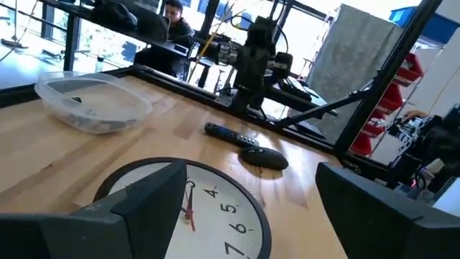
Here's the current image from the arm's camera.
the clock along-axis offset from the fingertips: 13.2 cm
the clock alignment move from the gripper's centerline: left 2.2 cm, down 15.3 cm
